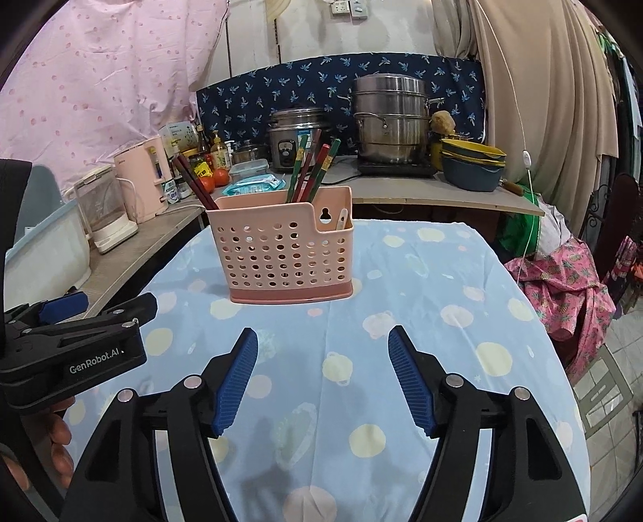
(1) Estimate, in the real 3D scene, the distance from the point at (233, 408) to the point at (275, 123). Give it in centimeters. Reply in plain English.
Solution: roughly 98.7 centimeters
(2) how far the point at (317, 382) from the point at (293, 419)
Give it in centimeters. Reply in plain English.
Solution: Just about 5.0 centimeters.
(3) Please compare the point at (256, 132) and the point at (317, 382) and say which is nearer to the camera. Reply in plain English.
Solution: The point at (317, 382), I think.
